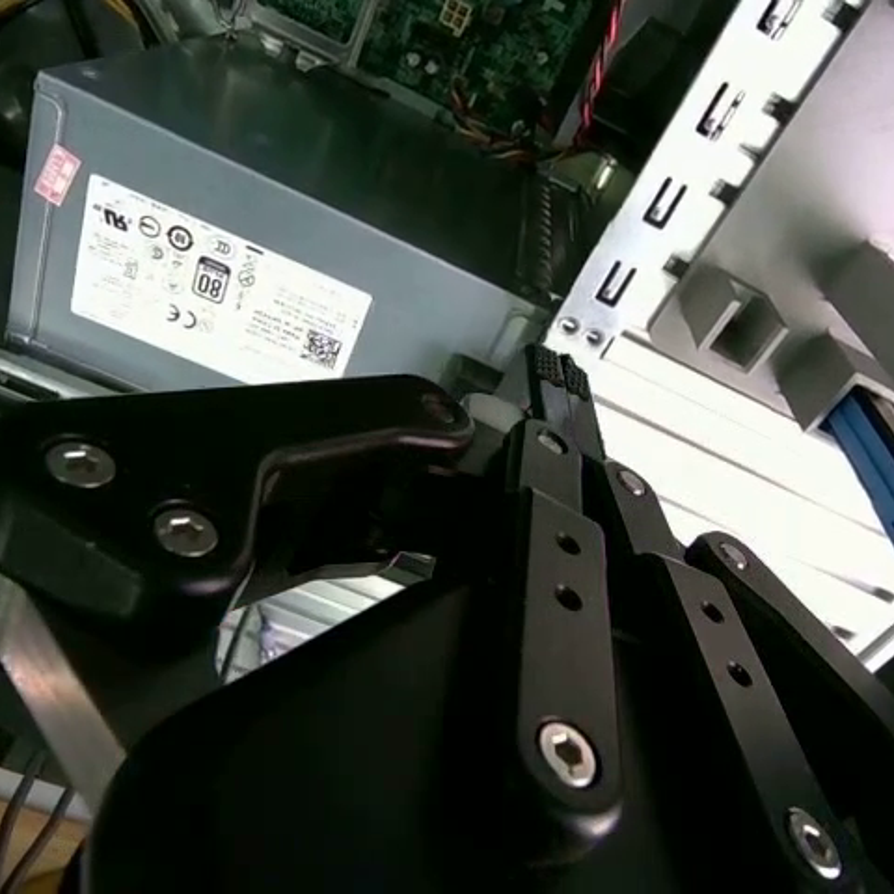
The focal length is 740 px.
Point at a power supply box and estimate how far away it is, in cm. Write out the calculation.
Location: (244, 218)
Edges: (25, 195), (565, 256)
Size in pixels = √((565 - 25)² + (256 - 195)²) = 543 px
Real size ≈ 15.4 cm
Depth = focal length · real size / size in pixels = 740 · 15.4 / 543 = 21.0 cm
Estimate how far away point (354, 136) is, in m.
0.242
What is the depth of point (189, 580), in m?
0.068
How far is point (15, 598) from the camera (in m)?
0.071
